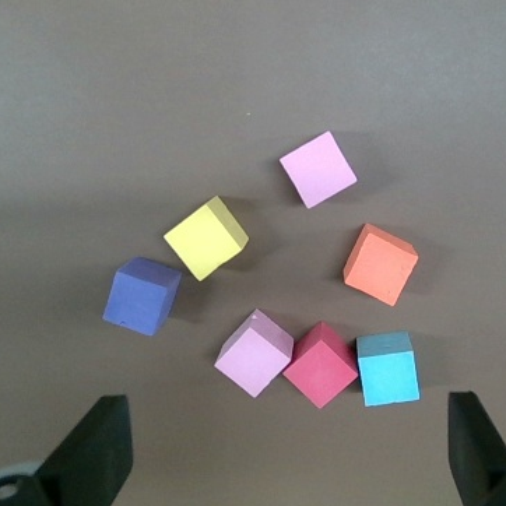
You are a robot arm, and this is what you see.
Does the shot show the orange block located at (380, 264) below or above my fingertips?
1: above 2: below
1

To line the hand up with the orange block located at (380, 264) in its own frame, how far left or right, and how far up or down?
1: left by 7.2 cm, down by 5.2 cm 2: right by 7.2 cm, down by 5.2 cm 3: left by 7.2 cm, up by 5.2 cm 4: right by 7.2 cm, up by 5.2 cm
2

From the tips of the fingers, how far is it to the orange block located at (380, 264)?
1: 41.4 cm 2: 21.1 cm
1

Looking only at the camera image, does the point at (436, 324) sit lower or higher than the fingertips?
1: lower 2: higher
2

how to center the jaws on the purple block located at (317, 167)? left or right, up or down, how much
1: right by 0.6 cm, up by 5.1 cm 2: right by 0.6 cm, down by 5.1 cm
1

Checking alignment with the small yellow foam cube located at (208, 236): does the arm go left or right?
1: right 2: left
2

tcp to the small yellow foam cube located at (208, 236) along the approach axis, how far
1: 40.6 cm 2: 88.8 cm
1

